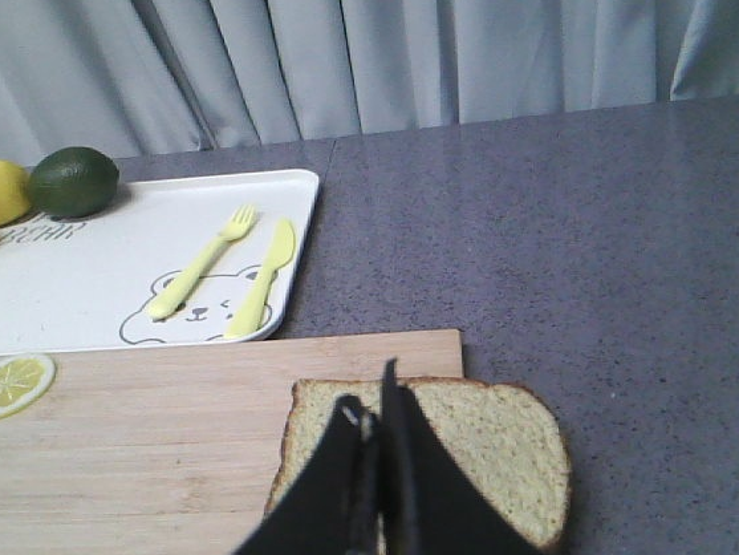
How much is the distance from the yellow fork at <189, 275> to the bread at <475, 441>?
roughly 11.4 inches
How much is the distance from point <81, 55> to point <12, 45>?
roughly 2.9 inches
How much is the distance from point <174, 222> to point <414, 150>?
roughly 10.1 inches
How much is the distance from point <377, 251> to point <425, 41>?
roughly 10.6 inches
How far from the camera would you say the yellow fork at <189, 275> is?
roughly 20.5 inches
